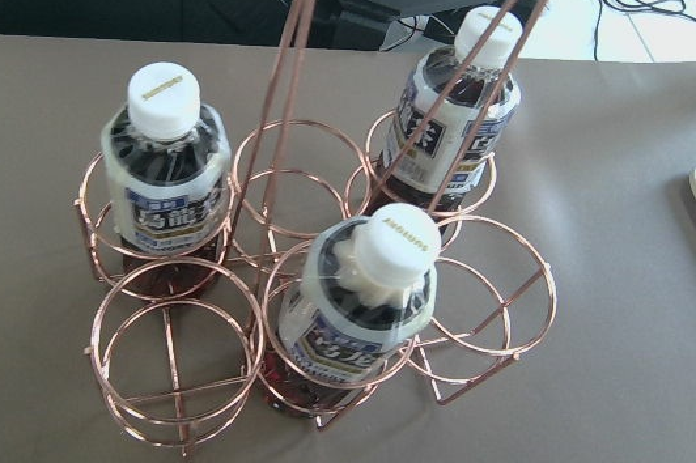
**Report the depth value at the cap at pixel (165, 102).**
0.258 meters

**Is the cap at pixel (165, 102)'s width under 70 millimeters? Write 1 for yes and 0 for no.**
1

